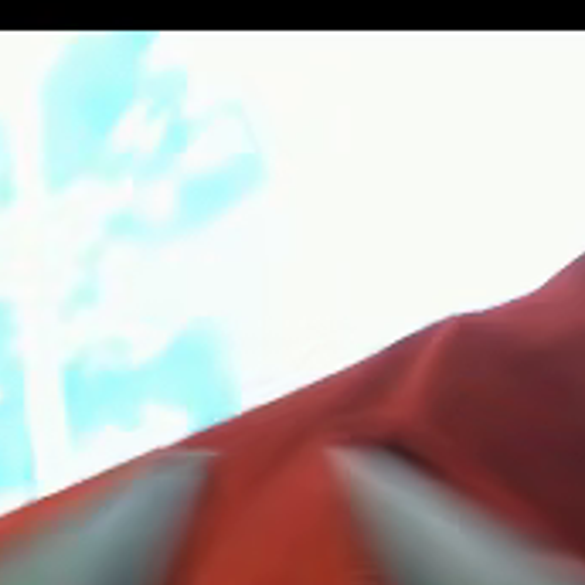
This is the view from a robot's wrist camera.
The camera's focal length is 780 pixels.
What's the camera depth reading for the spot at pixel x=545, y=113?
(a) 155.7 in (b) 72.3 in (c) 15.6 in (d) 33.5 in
c
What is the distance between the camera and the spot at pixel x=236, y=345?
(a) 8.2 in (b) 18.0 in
b
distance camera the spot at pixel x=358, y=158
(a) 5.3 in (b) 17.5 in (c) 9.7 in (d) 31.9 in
b
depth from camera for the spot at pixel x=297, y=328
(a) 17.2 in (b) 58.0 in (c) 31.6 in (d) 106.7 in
a
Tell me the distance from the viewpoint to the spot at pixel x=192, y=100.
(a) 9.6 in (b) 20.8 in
b
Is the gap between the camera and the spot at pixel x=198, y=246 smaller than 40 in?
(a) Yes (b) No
a
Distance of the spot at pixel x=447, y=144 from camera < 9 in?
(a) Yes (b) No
b
